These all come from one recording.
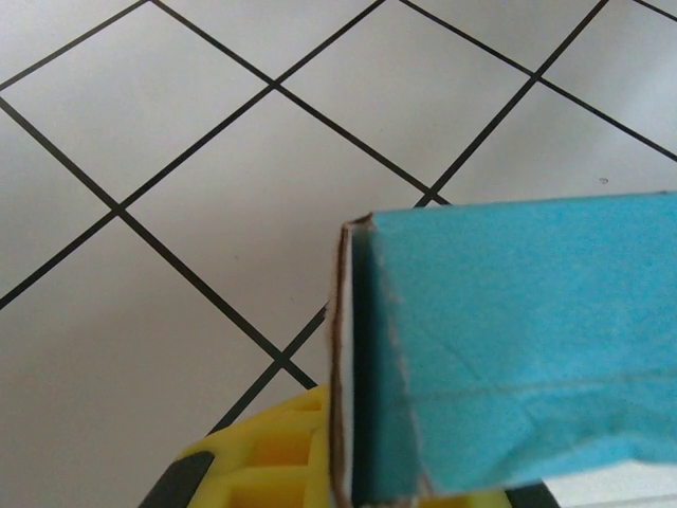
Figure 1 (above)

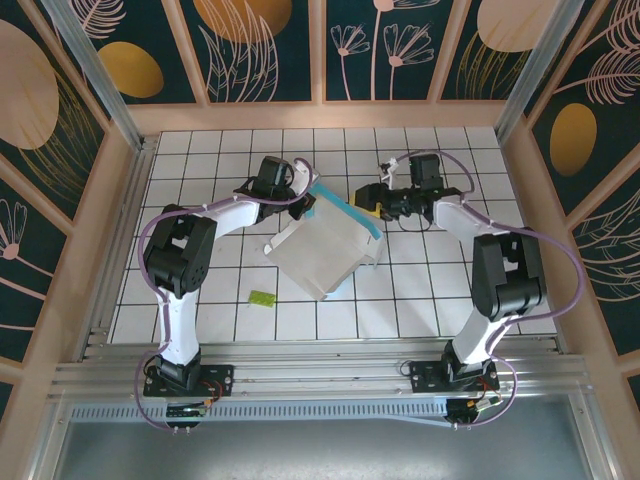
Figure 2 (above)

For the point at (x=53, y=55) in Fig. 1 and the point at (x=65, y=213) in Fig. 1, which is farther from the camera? the point at (x=53, y=55) in Fig. 1
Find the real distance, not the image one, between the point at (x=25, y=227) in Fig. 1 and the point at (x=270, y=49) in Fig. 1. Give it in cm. 15cm
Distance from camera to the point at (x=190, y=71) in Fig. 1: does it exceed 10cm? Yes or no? yes
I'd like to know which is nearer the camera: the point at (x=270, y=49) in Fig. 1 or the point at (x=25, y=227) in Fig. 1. the point at (x=25, y=227) in Fig. 1
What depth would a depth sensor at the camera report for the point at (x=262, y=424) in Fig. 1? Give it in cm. 7cm
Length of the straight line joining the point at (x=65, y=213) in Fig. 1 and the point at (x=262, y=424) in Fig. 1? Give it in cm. 16cm
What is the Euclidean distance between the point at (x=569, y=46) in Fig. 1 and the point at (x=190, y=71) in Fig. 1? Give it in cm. 21cm
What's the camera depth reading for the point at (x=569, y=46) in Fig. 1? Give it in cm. 24cm
